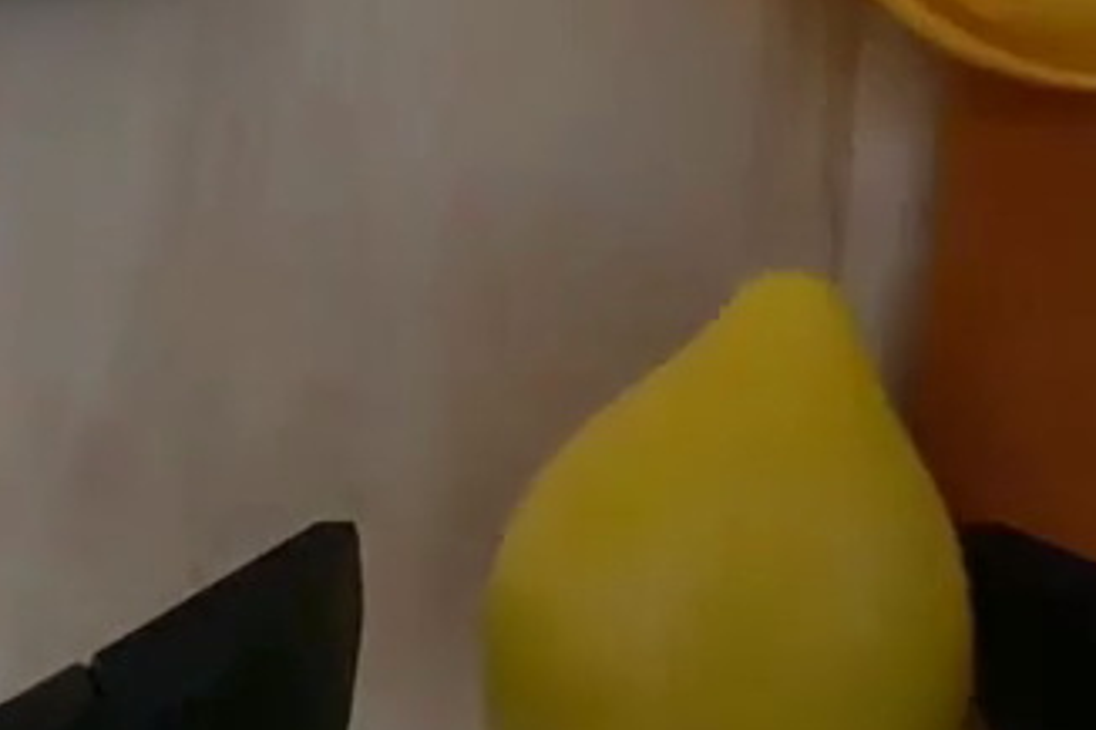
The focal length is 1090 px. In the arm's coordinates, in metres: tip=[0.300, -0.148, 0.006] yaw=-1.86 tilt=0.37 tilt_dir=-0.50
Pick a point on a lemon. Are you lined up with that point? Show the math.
Lemon: at (724, 607)
Going straight down, the gripper lands at: (666, 589)
Error right in the image: about 0.001 m
Error up in the image: about 0.002 m
Image right, in the arm's axes = (cos(yaw), sin(yaw)) = (cos(-1.86), sin(-1.86)) = (-0.285, -0.958)
Image up, in the arm's axes = (-sin(yaw), cos(yaw)) = (0.958, -0.285)
Move = error right * image right + error up * image up = 0.001 * (-0.285, -0.958) + 0.002 * (0.958, -0.285) = (0.002, -0.002) m
New position = tip + move = (0.300, -0.148) + (0.002, -0.002) = (0.302, -0.150) m
Distance to move = sqrt(0.002^2 + (-0.002)^2) = 0.003 m
Lined up (within 0.02 m)? 0.003 < 0.02, so yes
